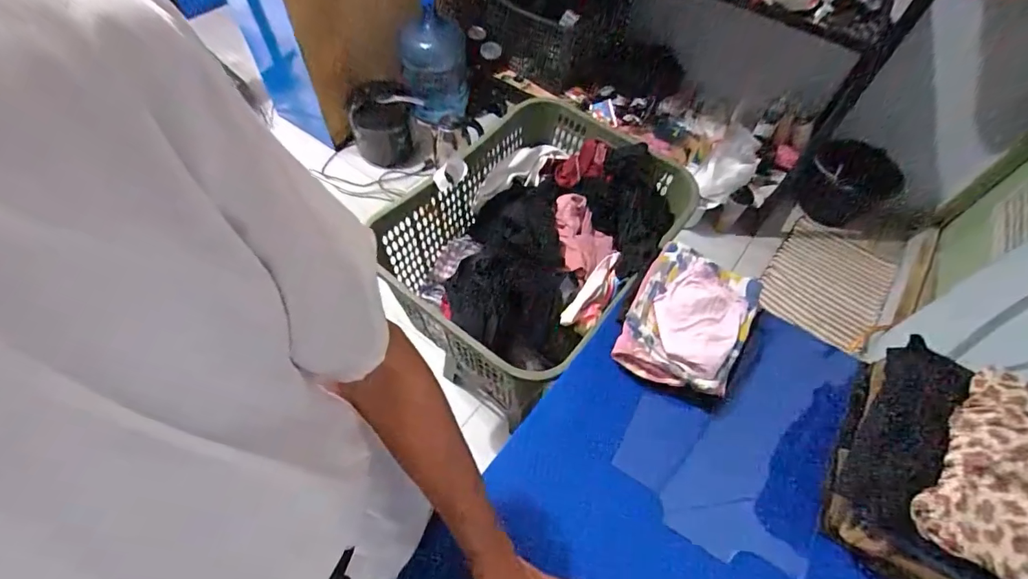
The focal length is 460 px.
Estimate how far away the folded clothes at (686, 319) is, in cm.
64.2
